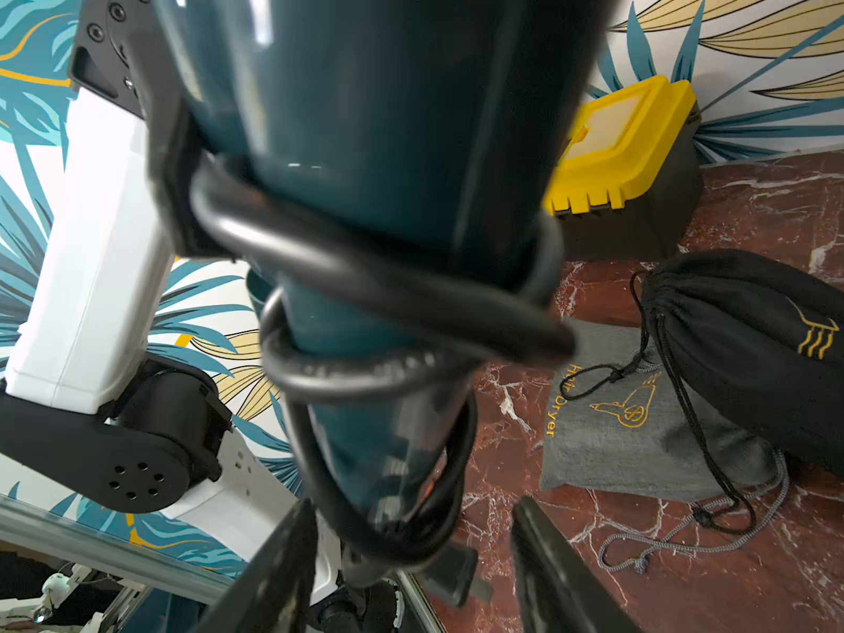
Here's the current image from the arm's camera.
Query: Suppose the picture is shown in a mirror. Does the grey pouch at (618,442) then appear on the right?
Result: no
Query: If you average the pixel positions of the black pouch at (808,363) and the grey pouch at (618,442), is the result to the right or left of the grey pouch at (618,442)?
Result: right
